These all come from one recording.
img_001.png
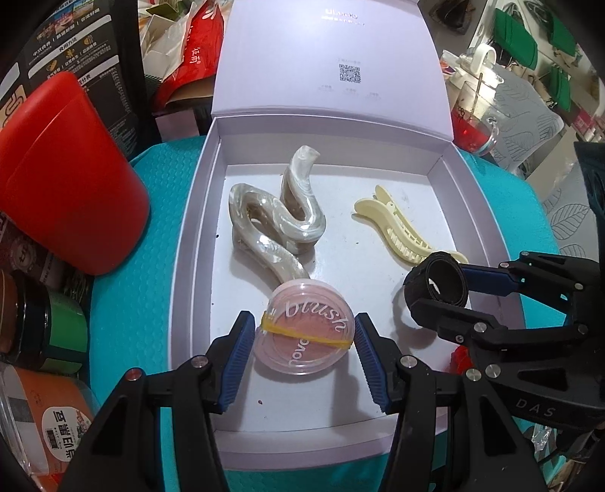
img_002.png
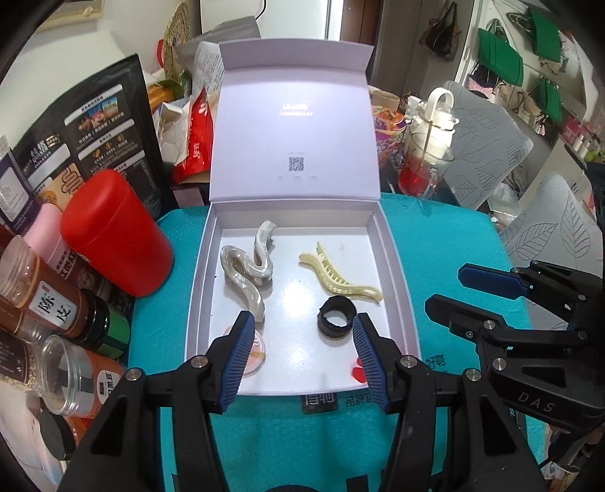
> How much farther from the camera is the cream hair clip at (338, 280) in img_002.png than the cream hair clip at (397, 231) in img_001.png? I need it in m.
0.105 meters
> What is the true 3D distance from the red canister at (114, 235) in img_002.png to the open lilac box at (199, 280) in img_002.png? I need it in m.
approximately 0.110 meters
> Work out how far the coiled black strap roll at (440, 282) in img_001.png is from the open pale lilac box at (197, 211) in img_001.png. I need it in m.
approximately 0.166 meters
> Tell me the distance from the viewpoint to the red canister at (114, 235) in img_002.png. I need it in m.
approximately 0.182 meters
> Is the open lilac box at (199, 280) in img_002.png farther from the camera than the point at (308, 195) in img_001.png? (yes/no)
yes
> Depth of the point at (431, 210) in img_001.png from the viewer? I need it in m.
approximately 0.204 meters
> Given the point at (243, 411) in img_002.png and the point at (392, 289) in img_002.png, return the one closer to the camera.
the point at (243, 411) in img_002.png
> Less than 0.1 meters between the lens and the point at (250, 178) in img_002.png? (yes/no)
no
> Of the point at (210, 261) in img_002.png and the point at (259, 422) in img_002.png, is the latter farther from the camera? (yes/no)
no
